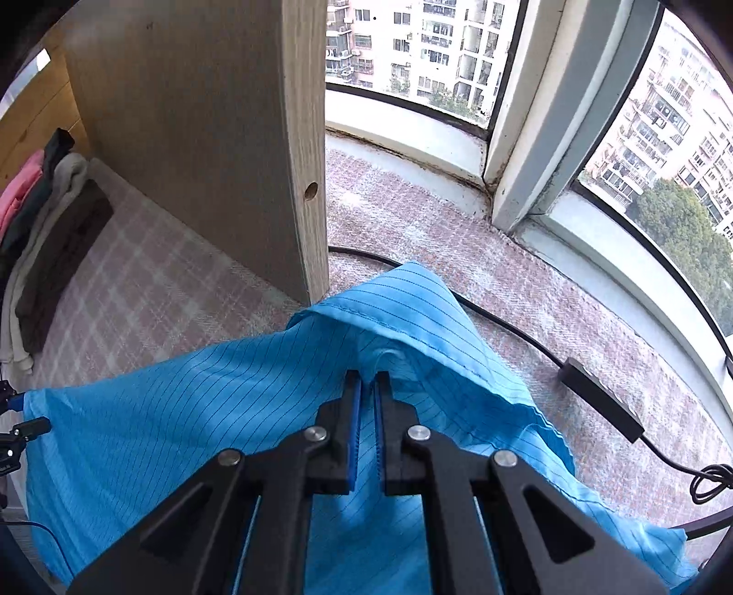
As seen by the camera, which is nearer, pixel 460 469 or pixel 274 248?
pixel 460 469

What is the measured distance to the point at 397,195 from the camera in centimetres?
20.1

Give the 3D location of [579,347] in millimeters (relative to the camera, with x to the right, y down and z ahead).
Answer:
(147, 31, 153)

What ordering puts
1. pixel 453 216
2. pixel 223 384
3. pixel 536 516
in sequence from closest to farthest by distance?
pixel 536 516 → pixel 223 384 → pixel 453 216

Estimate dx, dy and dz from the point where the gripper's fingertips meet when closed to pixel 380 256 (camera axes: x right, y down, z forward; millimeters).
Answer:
(7, -66, 52)

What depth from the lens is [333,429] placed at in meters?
0.081

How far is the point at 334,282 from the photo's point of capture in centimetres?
18.0

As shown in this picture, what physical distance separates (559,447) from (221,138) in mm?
229

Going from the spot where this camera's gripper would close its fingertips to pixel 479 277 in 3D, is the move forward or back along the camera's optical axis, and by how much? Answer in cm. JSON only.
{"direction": "forward", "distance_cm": 4.5}

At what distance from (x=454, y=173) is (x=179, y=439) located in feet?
0.906

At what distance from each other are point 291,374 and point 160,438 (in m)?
0.112

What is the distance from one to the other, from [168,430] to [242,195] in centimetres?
14.8

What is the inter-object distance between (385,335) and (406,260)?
8.2 centimetres

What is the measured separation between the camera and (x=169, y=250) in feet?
0.639

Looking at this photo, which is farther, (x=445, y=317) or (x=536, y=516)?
(x=445, y=317)

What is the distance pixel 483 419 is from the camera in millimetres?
118

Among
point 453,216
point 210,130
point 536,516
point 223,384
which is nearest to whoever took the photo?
point 536,516

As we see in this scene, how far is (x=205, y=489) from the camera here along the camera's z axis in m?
0.053

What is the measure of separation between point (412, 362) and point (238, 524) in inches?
3.61

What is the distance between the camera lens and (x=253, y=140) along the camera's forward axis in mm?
87

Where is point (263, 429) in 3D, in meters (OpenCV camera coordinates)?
(-0.053, 0.065, 0.125)

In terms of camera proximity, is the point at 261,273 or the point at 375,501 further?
the point at 261,273

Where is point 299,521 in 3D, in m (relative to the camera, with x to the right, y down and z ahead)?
(-0.015, 0.049, 0.048)

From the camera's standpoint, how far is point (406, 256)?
0.597ft

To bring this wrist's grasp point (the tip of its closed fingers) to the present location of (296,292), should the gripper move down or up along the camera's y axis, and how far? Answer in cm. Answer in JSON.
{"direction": "up", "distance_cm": 4.3}

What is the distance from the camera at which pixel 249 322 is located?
16.9 cm

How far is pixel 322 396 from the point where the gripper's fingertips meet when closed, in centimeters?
2.6
